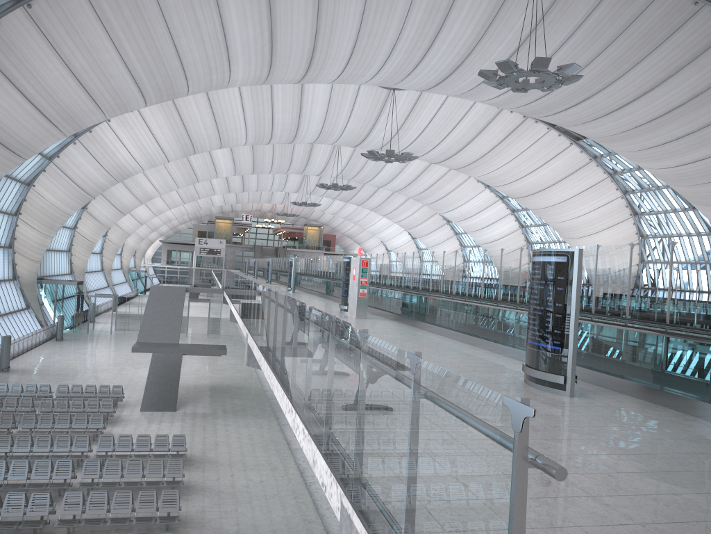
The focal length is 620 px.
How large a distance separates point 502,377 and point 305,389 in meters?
4.30

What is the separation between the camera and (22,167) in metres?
37.7

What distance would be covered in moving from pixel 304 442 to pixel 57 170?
137ft

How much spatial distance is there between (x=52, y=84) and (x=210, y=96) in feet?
55.6

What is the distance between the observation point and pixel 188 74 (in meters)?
28.6

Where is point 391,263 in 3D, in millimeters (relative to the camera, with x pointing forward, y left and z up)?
(24661, -1432, 125)

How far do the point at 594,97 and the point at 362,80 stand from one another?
12.5 metres

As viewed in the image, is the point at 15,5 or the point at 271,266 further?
the point at 271,266

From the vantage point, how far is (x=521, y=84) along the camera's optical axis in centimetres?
2460

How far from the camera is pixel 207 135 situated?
4543cm

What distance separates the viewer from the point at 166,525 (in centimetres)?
1448

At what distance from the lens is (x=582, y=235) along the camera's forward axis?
179ft

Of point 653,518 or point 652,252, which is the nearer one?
point 653,518

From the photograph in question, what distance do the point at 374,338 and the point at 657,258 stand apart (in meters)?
8.22

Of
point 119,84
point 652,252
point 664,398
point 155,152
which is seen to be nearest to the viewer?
point 664,398

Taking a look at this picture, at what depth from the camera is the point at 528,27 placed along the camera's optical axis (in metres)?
28.3

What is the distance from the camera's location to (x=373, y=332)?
14396 mm

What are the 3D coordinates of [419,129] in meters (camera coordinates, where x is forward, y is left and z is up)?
(47.68, -4.92, 10.62)

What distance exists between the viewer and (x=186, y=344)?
25443mm

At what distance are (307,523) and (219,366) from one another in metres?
23.5

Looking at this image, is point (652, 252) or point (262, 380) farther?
point (262, 380)

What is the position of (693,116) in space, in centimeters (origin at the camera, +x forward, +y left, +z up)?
(3254, -1789, 794)

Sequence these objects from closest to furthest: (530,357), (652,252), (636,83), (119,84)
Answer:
(530,357)
(652,252)
(119,84)
(636,83)
